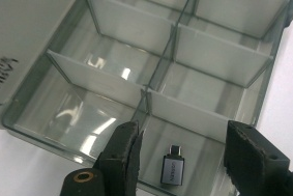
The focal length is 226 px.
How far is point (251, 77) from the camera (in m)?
0.161
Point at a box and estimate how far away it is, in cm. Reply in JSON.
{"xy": [213, 57], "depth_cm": 15.6}
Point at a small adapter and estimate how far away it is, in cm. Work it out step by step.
Location: (172, 170)
Edge pixels: (170, 184), (175, 145)
Size in the image = √((175 - 170)² + (184 - 145)²) = 39 px
Physical size ≈ 2.7 cm
Distance = focal length × physical size / size in the image = 226 × 2.7 / 39 = 15.6 cm
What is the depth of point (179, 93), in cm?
17.2
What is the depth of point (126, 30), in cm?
16.6
